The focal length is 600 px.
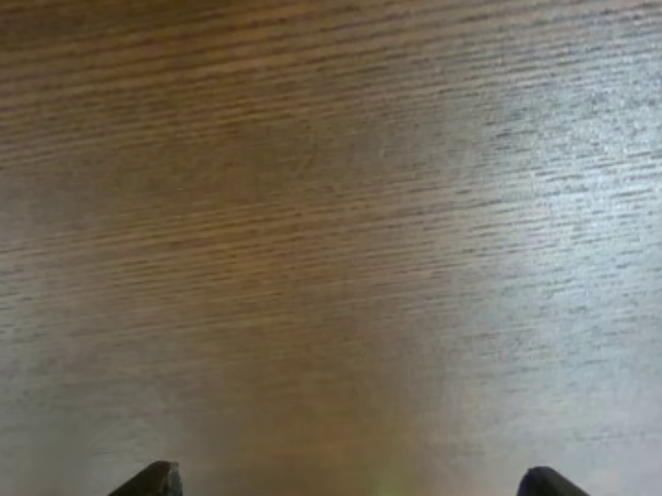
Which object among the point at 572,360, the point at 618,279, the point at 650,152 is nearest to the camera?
the point at 650,152

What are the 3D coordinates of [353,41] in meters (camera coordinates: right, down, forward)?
(0.005, -0.043, 0.127)

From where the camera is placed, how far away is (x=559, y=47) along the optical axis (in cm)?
12.9

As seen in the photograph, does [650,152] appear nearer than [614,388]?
Yes

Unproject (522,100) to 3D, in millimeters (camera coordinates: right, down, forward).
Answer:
(44, -33, 136)

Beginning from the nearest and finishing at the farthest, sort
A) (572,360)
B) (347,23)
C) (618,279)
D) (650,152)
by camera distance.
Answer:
(347,23) → (650,152) → (618,279) → (572,360)

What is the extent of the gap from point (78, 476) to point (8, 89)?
15.8 cm

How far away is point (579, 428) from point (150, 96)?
190mm

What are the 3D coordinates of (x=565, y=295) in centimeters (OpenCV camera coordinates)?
(7.0, 1.4, 17.6)

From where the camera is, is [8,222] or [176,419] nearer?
[8,222]

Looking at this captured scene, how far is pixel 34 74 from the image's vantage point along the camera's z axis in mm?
130

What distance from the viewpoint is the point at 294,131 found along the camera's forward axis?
0.459ft

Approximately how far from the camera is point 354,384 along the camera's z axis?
199mm

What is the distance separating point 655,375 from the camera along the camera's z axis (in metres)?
0.20

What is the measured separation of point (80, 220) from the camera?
0.504 feet

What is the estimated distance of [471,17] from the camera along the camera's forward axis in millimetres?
125

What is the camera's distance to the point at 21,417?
0.20 meters

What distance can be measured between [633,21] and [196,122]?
97 mm

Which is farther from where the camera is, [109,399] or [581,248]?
[109,399]

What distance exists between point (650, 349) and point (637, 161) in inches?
3.07

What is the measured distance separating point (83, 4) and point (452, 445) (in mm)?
187

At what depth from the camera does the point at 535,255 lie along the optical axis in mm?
165

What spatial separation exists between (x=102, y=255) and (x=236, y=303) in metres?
0.04
